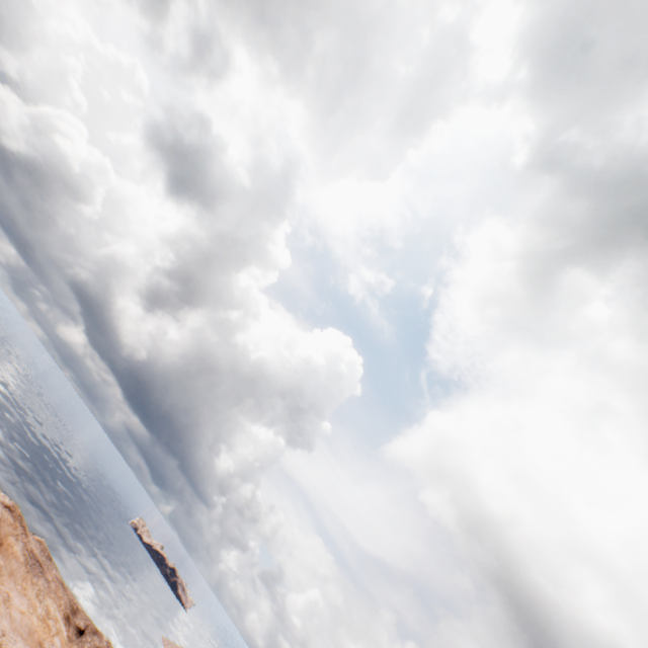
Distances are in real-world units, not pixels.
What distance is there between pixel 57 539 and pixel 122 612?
25.1m

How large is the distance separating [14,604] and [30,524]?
52988mm

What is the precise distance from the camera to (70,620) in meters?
32.9

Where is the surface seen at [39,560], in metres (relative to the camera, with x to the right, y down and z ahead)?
(-26.11, 21.73, 29.78)

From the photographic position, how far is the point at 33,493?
70.8 m

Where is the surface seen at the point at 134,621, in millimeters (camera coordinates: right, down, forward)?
(-46106, 72171, 78688)

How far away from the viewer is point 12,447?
75.8 m

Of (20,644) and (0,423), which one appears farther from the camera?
(0,423)

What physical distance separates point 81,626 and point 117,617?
52206 mm

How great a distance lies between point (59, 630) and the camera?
2728 cm

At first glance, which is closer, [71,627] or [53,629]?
[53,629]

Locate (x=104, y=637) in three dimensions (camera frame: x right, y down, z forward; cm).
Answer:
(-2546, 3639, 3762)

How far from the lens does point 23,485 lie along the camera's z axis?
68.4 metres

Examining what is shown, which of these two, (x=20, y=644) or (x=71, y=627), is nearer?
(x=20, y=644)

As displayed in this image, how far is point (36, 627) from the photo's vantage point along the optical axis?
24.2 meters

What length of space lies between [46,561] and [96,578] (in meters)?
58.9

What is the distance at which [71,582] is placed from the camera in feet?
202

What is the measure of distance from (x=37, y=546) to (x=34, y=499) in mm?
52535

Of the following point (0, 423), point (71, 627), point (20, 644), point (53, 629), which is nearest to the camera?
point (20, 644)

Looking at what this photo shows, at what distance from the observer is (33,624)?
23969 millimetres

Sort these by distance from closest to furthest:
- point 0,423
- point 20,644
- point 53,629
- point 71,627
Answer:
point 20,644 < point 53,629 < point 71,627 < point 0,423

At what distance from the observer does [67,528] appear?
250 ft

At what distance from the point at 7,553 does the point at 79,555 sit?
66.5 m
